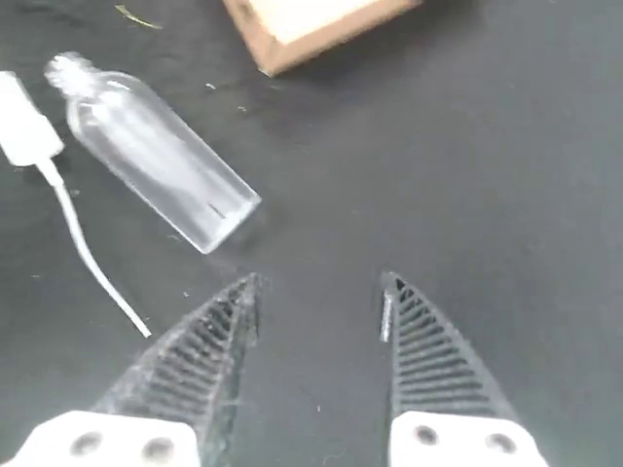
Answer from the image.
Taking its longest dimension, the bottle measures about 0.125m.
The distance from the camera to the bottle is 0.229m.
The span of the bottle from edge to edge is 0.046m.
